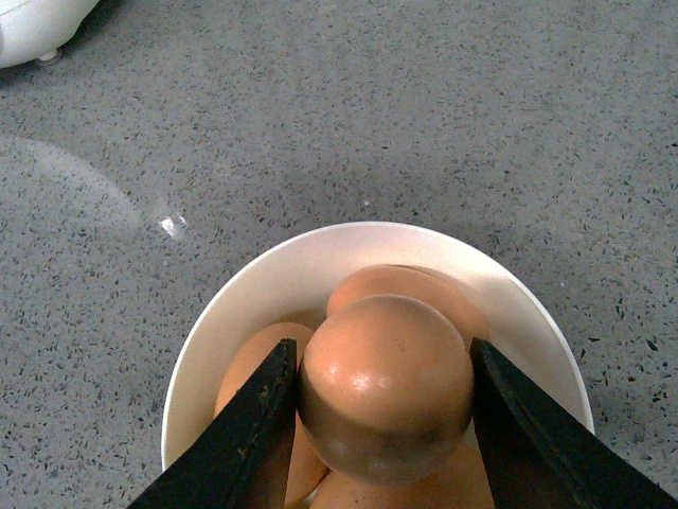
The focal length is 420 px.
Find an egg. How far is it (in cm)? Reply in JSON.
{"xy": [387, 370], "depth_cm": 8.2}
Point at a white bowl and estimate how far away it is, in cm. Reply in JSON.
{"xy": [292, 278], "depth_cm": 14.7}
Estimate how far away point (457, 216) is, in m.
0.196
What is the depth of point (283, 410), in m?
0.081
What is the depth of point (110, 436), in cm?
16.8
